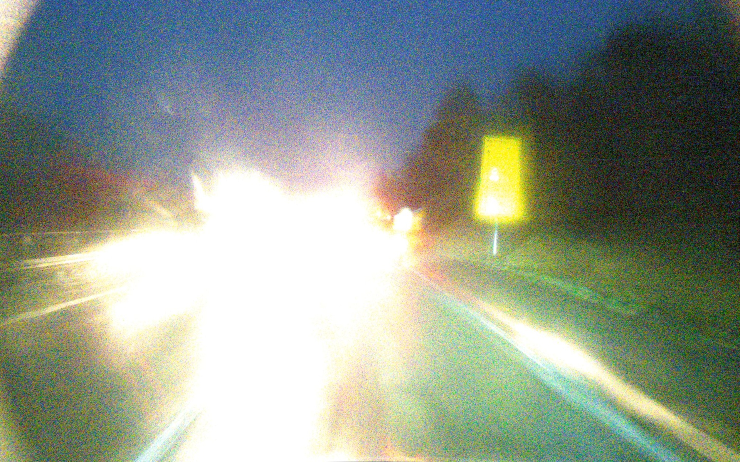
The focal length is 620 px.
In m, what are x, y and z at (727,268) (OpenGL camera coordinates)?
(7.77, -0.87, -13.78)

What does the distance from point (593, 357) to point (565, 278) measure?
38.8ft

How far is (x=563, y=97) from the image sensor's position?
91.1 ft

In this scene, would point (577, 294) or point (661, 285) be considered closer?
point (577, 294)

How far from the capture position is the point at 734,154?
52.0 ft

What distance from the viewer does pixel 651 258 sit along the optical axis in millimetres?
17172

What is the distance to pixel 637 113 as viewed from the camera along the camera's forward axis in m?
21.7

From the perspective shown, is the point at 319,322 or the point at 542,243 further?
the point at 542,243

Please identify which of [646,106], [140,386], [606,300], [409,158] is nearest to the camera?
[140,386]

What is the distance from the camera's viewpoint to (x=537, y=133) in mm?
28588

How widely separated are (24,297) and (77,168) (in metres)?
28.6

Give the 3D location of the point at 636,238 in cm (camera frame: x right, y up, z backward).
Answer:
(808, -32, -1929)

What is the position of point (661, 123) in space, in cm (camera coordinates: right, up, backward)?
(970, 336, -2118)

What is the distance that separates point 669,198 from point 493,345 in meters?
13.7

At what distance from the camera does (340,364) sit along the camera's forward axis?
7.10 metres

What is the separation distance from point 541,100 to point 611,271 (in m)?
12.3

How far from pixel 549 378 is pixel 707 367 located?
5.43ft

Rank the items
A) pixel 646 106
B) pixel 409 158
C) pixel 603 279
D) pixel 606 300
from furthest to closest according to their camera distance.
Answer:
pixel 409 158, pixel 646 106, pixel 603 279, pixel 606 300

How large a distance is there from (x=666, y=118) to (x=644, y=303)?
993cm

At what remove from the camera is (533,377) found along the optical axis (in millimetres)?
6666

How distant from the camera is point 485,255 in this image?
28675mm

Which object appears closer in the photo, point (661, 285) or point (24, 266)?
point (24, 266)

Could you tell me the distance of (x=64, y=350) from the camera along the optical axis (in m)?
7.66
